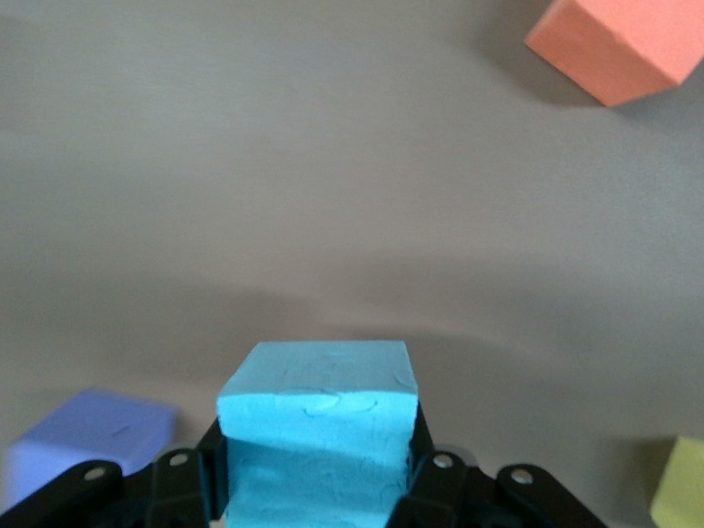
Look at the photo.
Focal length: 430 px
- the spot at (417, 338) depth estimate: 26.5 centimeters
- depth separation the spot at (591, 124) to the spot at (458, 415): 3.7 centimeters
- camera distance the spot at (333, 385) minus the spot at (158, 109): -9.8 centimeters
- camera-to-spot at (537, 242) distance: 25.0 centimeters
